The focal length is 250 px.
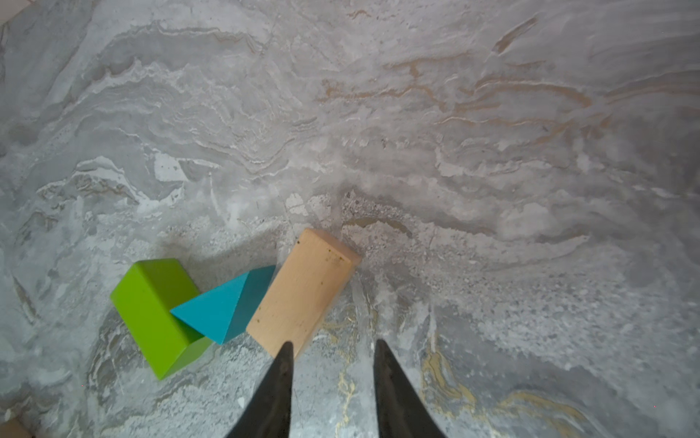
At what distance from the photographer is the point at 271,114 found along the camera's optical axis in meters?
0.165

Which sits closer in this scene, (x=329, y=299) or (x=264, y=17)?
(x=329, y=299)

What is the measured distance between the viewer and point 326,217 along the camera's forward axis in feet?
0.488

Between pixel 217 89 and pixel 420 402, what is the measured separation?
0.206 m

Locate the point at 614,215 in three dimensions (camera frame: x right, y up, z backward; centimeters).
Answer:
(12.9, 0.0, -11.3)

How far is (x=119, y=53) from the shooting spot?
8.32 inches

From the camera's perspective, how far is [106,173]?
0.203 meters

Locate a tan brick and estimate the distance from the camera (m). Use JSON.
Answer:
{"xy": [306, 292], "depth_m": 0.118}

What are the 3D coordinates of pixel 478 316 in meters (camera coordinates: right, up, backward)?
(0.072, -0.047, -0.123)

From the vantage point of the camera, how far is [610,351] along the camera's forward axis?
0.109 meters

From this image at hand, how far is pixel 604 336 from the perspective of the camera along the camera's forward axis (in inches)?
4.33

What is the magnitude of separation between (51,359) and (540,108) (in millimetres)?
384

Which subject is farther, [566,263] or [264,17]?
[264,17]

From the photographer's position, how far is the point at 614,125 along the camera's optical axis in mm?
115

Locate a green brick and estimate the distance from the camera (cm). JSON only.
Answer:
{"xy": [159, 310], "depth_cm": 13.9}

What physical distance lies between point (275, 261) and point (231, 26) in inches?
6.46

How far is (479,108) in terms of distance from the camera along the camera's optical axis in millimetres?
131

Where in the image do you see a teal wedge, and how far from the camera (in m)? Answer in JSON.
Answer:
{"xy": [224, 306], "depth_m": 0.133}

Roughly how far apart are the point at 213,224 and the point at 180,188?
0.130ft

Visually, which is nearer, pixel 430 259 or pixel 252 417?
pixel 252 417
